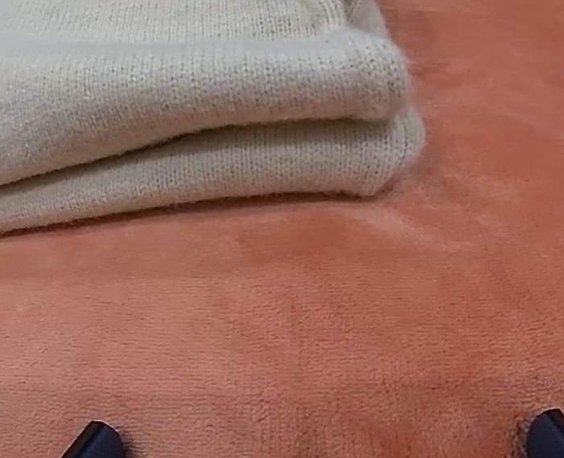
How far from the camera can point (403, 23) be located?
266 millimetres

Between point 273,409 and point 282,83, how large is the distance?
81 millimetres

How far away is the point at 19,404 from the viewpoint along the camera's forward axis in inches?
4.32

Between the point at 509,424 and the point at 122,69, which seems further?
the point at 122,69

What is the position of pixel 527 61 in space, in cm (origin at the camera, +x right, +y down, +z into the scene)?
(12.3, -8.9, 22.2)

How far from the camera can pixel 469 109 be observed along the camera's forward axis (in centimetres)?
18.8

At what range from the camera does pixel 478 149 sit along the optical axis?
0.17 meters

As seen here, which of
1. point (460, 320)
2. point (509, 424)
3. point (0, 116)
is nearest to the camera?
point (509, 424)

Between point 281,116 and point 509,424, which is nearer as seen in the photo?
point 509,424

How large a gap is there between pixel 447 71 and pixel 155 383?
0.604 feet

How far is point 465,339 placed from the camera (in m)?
0.11

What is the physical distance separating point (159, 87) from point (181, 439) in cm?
8.9

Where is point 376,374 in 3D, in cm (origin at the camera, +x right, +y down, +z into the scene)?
(2.1, 3.3, 10.7)

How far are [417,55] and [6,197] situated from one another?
193mm

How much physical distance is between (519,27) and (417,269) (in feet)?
0.71

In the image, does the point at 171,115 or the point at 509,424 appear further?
the point at 171,115

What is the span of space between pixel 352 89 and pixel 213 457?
0.10 meters

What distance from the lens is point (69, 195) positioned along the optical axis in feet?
0.49

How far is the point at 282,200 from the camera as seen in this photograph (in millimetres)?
155

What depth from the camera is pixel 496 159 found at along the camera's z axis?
0.16 m

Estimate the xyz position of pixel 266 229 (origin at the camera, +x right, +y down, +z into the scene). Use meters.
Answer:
(-0.005, 0.000, 0.146)

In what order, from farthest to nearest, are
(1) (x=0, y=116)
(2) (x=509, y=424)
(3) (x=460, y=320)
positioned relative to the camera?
(1) (x=0, y=116), (3) (x=460, y=320), (2) (x=509, y=424)

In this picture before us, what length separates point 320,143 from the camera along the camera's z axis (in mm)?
142
